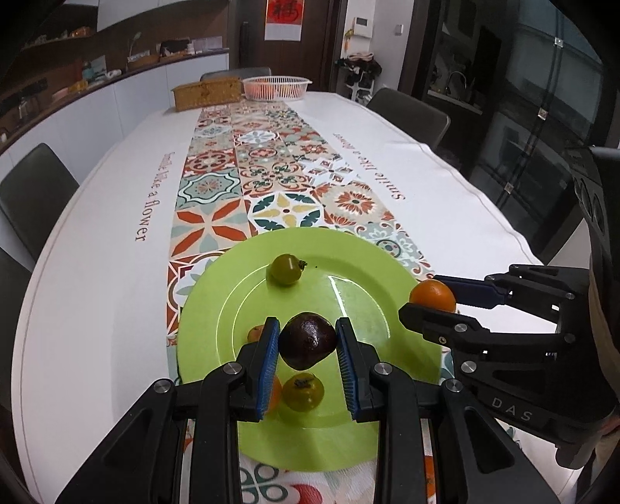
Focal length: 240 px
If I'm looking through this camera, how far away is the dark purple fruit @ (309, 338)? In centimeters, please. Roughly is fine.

10 centimeters

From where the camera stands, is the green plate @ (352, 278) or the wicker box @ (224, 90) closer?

The green plate

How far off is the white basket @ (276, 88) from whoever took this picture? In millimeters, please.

687 millimeters

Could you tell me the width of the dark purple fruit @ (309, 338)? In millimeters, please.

28 millimeters

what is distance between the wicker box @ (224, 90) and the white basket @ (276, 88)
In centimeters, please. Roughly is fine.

19 centimeters

